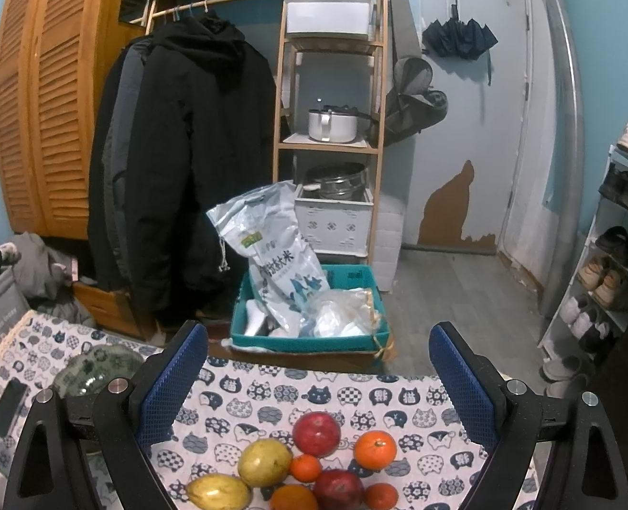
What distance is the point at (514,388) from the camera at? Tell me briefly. The depth of the point at (514,388) is 6.8 cm.
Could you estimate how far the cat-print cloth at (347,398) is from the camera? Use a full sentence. Along the camera's viewing axis, the cat-print cloth at (347,398) is 45.3 cm out.
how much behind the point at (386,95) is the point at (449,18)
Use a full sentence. Taking the point at (386,95) as the reference, the point at (449,18) is farther away by 30.6 cm.
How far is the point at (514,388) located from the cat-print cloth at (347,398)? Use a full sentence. The real-world distance between the point at (514,388) and the cat-print cloth at (347,398) is approximately 43.4 cm.
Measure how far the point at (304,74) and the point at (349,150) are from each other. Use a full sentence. Going straight from the point at (304,74) to the point at (349,150) covers 41.4 cm.
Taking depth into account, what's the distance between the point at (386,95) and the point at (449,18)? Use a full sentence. The point at (449,18) lies at a distance from the point at (386,95) of about 97.3 cm.
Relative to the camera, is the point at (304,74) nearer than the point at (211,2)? no
